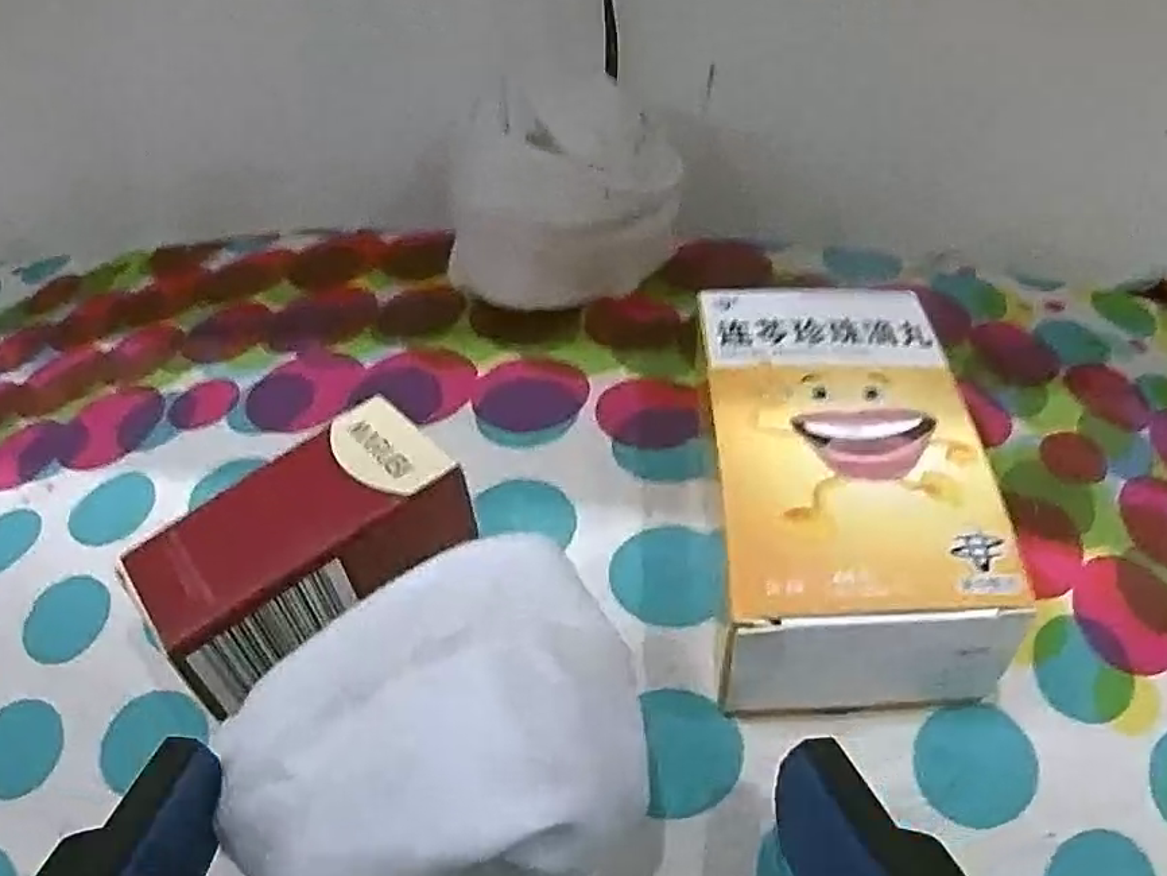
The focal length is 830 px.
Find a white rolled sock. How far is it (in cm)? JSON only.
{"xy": [442, 732], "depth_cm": 9.7}
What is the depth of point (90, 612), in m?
0.173
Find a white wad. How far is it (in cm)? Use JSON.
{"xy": [570, 193], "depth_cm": 19.0}
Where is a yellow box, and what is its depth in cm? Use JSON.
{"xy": [867, 489], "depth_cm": 12.8}
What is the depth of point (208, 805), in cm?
10.3
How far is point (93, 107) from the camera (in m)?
0.254
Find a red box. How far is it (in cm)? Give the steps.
Pixel: (301, 543)
Edges: (164, 645), (435, 447)
Span in the image = sqrt((435 - 164)**2 + (645 - 447)**2) = 336 px
Physical span ~ 5.9 cm
Depth = focal length * physical span / span in the image = 830 * 5.9 / 336 = 14.6 cm
